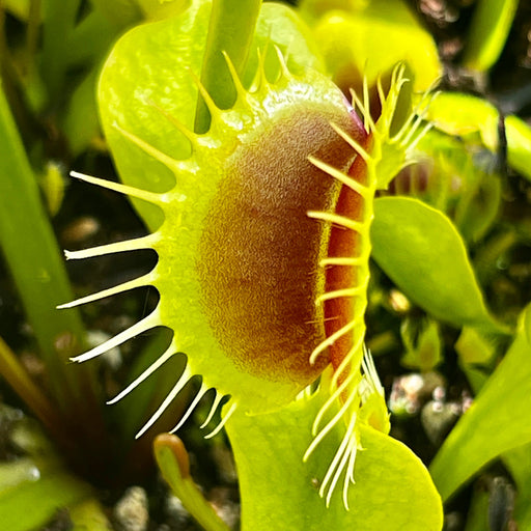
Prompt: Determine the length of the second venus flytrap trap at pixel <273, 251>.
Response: I'd say 1.0 inches.

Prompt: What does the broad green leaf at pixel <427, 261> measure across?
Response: About 0.3 inches across.

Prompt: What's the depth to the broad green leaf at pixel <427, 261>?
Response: 3.5 inches or so.

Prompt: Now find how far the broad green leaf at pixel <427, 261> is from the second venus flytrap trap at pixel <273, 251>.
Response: I get 1.2 inches.

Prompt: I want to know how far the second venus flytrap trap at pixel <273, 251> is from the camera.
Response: Looks like 2.4 inches.

